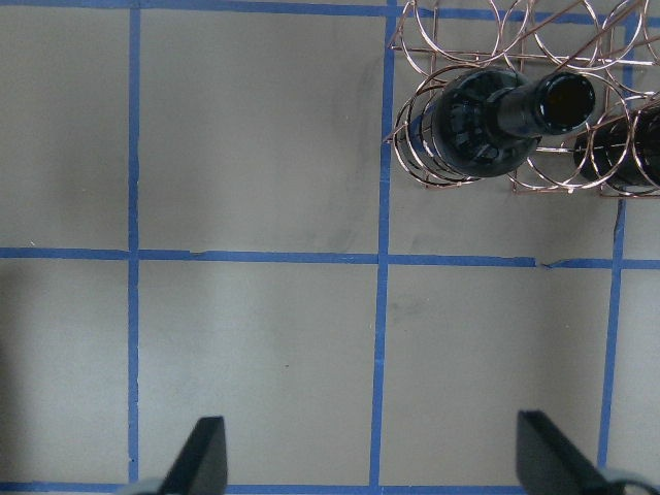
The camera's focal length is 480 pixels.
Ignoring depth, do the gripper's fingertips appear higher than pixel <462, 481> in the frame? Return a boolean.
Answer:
True.
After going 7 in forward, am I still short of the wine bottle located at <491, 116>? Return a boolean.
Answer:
False
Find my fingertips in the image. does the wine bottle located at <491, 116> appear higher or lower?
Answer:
The wine bottle located at <491, 116> is higher in the image.
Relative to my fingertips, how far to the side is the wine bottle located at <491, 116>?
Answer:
Close to 78 mm right.
